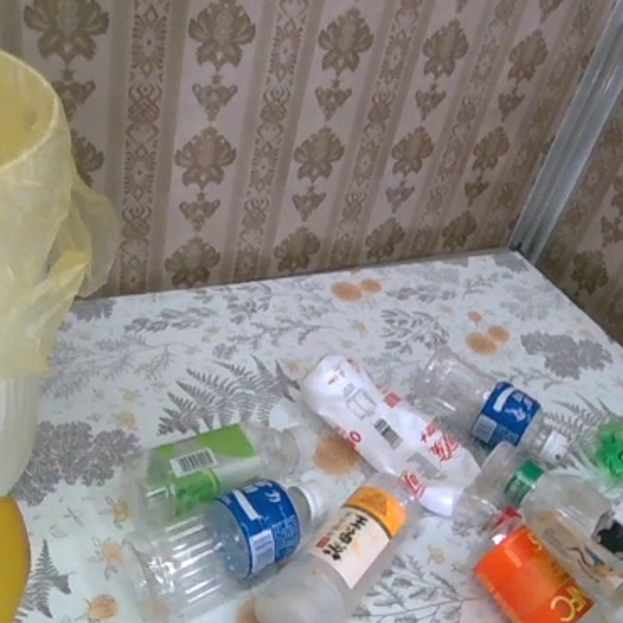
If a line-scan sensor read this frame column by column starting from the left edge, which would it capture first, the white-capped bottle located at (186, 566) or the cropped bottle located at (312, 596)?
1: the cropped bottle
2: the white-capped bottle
2
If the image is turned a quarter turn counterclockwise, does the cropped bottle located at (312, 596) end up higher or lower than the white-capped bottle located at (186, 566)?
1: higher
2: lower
1
